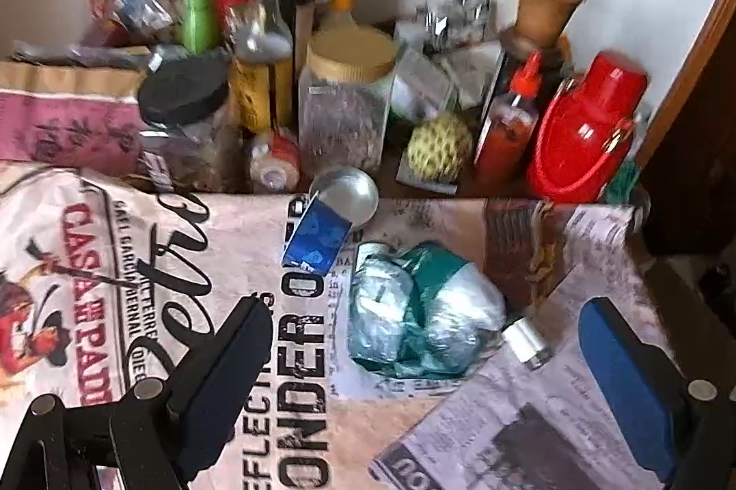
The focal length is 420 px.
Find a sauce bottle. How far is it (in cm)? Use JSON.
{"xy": [513, 114], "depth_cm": 46.1}
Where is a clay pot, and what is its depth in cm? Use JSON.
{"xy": [547, 0], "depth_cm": 41.5}
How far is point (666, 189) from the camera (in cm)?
174.1
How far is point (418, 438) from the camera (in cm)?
29.6
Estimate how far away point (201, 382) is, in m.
0.073
